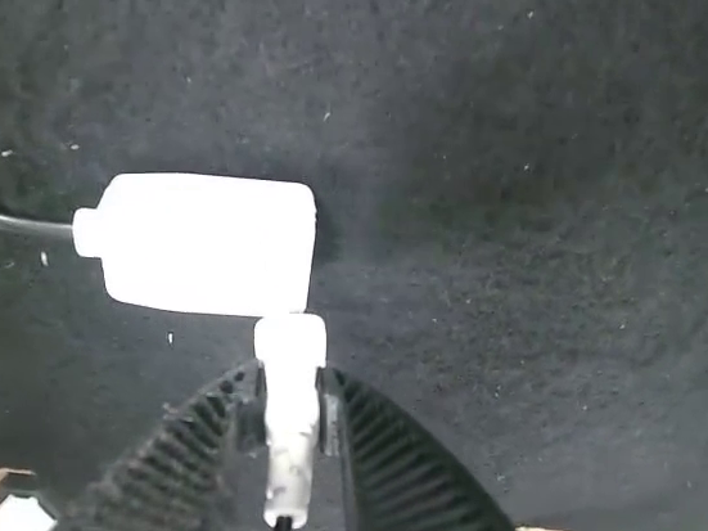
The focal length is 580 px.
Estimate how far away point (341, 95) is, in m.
0.130
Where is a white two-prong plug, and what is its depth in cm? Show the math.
Position in the image: (291, 419)
Opposite edges: (290, 314), (290, 516)
Span in pixels = 516 − 314 = 202 px
Real span ≈ 4.4 cm
Depth = focal length × real span ÷ span in pixels = 580 × 4.4 ÷ 202 = 12.6 cm
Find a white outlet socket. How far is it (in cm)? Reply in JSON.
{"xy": [207, 244], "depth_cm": 13.3}
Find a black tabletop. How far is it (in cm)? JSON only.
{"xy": [536, 192], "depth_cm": 14.6}
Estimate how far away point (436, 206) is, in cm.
14.8
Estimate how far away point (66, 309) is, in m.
0.166
